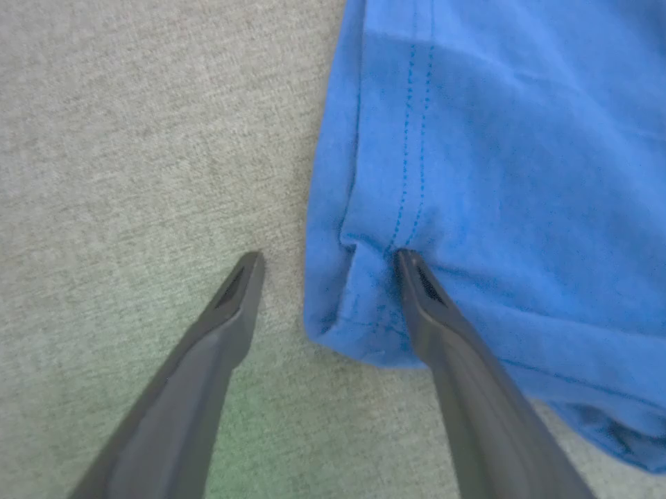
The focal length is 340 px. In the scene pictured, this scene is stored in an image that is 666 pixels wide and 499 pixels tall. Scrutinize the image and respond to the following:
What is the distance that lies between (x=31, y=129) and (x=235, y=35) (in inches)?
2.67

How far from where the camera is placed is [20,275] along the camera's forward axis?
0.092m

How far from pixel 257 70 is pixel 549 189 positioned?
0.090 metres

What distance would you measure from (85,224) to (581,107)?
0.144 meters

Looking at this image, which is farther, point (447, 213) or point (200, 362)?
point (447, 213)

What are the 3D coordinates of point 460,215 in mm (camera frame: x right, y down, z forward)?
(36, -10, 97)

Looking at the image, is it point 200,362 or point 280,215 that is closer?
point 200,362

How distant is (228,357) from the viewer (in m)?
0.077

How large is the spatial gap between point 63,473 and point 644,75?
20.7 centimetres

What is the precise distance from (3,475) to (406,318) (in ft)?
0.408

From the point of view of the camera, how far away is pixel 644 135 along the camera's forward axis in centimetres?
9.8

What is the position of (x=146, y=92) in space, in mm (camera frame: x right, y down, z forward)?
(-56, -47, 96)

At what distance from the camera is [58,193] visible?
0.093 m

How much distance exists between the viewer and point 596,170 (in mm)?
92

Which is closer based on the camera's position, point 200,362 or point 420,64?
point 200,362

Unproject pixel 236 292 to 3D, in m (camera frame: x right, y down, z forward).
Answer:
(-0.024, 0.011, 0.084)

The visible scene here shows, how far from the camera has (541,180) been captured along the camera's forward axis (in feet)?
0.311

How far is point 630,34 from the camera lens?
0.100 meters

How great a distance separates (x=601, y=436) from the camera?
90mm

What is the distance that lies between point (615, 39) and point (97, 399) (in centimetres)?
18.6

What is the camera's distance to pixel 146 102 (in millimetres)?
96
